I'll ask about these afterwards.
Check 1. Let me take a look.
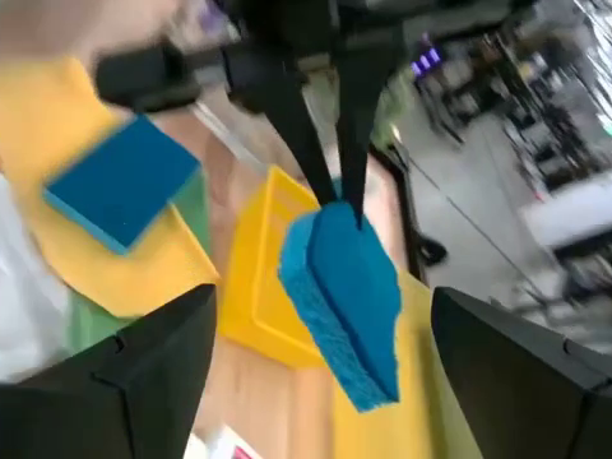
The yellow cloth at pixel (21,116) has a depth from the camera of 10.2 inches.
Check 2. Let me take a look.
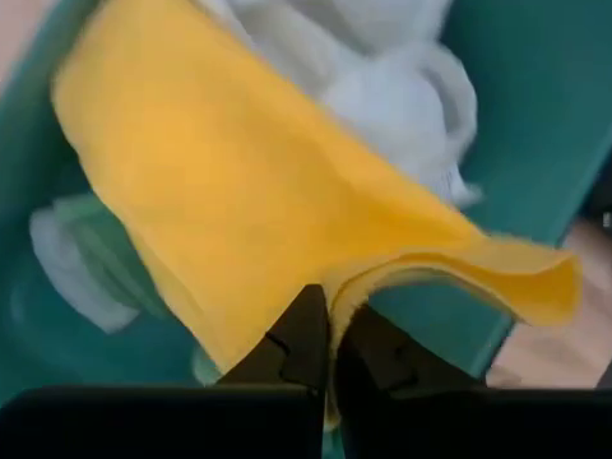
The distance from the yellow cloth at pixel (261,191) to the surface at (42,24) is 3.7 inches.
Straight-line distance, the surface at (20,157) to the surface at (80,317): 3.7 inches.
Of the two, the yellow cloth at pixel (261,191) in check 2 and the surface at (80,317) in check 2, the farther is the surface at (80,317) in check 2.
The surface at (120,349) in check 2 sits 8.9 inches from the camera.
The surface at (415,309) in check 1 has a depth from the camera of 19.6 inches.
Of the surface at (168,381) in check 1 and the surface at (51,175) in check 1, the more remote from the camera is the surface at (51,175) in check 1.
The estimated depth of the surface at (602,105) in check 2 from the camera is 6.0 inches.
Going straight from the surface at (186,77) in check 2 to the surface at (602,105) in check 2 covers 5.9 inches.
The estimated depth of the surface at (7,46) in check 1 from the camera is 11.0 inches.
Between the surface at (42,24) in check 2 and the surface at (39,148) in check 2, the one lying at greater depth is the surface at (39,148) in check 2.
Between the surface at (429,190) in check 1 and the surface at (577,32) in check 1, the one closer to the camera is the surface at (429,190) in check 1.
